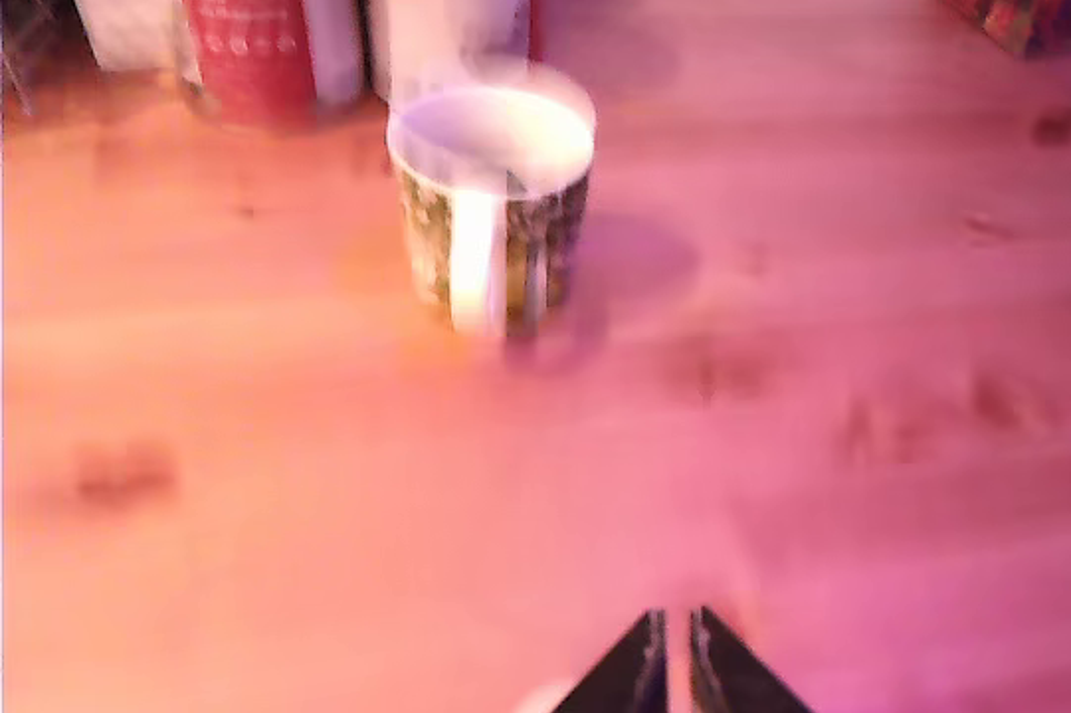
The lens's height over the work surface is 27.8 cm.
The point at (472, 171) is 4.4 cm above the work surface.
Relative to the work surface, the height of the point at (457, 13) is 6.6 cm.
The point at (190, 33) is 5.2 cm above the work surface.
